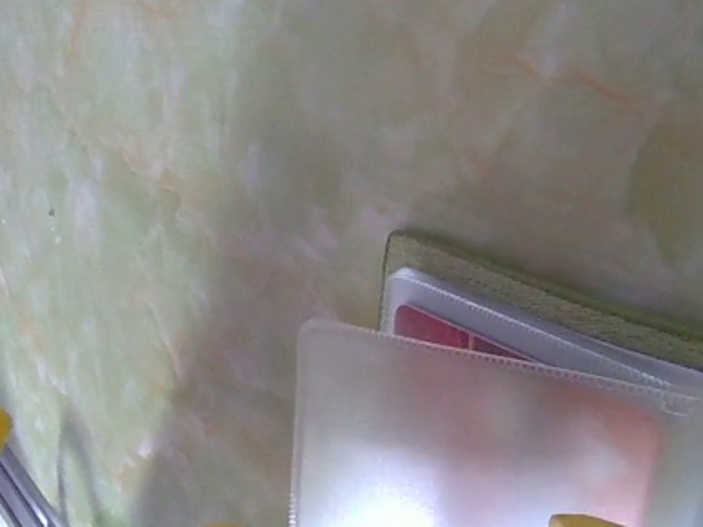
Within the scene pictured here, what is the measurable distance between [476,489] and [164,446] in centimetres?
16.1

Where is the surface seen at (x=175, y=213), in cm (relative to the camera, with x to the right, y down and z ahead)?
(-5.4, -1.5, 22.2)

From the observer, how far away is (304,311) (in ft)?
0.583

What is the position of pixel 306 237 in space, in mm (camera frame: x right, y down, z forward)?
(-11, -6, 172)

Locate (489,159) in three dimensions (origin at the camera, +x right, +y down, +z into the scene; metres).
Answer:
(0.025, -0.019, 0.126)

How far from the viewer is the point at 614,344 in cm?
11.0

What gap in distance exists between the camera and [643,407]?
102 mm

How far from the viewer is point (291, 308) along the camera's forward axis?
0.182 m

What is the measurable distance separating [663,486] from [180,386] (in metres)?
0.173

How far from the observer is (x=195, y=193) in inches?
8.26

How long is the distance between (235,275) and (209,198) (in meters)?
0.023

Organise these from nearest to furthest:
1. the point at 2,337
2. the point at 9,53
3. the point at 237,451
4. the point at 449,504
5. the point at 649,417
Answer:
1. the point at 649,417
2. the point at 449,504
3. the point at 237,451
4. the point at 9,53
5. the point at 2,337

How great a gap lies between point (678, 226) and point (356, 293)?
0.076 meters

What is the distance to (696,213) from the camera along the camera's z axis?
99mm

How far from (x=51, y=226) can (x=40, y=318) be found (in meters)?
0.060

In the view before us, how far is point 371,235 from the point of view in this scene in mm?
153

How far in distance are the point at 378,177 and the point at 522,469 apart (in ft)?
0.213

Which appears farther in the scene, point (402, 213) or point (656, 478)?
point (402, 213)

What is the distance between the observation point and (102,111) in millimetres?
252

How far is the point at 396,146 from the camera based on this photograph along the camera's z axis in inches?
5.64

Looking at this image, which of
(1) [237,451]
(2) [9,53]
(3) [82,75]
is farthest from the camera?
(2) [9,53]

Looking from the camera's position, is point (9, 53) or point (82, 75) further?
point (9, 53)

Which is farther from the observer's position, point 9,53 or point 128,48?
point 9,53
